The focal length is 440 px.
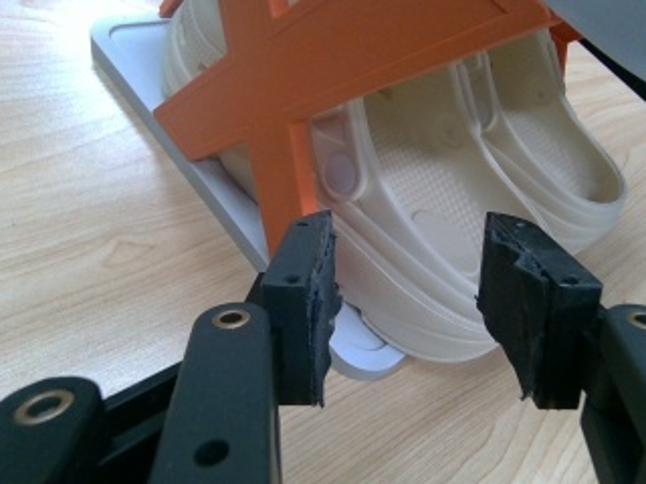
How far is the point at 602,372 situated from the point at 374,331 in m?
0.139

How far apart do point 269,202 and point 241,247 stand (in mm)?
45

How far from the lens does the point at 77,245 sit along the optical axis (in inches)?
7.78

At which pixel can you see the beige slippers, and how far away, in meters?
[463,202], 0.214 meters

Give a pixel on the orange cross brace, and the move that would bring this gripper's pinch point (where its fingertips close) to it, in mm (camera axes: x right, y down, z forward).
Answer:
(324, 69), offset (-20, -53, 20)

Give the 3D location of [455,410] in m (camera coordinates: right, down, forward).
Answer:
(0.063, 0.080, 0.202)

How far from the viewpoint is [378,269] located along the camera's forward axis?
177 mm

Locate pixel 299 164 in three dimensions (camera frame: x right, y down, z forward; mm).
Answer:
(-8, -28, 158)

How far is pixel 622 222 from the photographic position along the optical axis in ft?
1.101

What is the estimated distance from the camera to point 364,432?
18.5 cm

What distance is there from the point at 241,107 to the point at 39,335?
114mm

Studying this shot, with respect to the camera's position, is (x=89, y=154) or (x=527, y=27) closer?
(x=527, y=27)

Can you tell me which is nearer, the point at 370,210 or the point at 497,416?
the point at 370,210

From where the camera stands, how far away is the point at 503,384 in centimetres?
21.7

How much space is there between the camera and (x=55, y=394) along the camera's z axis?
0.205 ft

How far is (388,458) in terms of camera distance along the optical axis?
181 mm

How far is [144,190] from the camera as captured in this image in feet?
0.730

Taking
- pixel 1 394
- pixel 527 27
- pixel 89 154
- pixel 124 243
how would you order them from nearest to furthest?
1. pixel 527 27
2. pixel 1 394
3. pixel 124 243
4. pixel 89 154

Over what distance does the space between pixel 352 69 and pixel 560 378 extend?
0.305 feet
